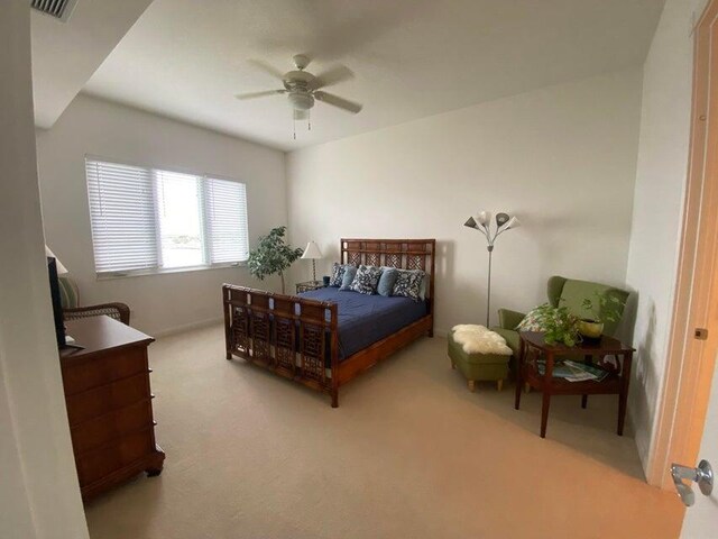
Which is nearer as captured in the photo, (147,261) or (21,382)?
(21,382)

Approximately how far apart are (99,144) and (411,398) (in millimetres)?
4366

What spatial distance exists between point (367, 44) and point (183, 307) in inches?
157

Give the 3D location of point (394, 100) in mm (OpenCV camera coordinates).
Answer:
(396, -1890, 3451)

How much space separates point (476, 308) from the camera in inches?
151

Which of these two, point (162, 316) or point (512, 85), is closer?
point (512, 85)

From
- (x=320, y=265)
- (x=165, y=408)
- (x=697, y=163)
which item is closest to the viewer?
(x=697, y=163)

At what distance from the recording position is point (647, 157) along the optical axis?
96.2 inches

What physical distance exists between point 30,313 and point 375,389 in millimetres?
2653

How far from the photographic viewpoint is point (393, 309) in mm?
3355

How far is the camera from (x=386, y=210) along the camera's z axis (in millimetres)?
4480

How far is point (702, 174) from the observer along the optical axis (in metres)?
1.50

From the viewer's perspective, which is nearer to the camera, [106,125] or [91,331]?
[91,331]

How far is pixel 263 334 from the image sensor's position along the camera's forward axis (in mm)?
3043

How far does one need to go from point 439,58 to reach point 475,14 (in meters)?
0.54

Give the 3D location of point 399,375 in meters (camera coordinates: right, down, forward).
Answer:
(0.41, 1.06, 3.08)

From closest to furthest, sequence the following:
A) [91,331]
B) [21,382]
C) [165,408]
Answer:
[21,382]
[91,331]
[165,408]

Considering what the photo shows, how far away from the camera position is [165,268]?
4.22 meters

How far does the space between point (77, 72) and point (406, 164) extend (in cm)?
334

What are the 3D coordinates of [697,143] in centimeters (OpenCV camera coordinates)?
(165, -62, 150)

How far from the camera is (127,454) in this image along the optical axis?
1734 millimetres

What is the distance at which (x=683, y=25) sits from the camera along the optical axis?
1.70 m

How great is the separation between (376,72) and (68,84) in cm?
247
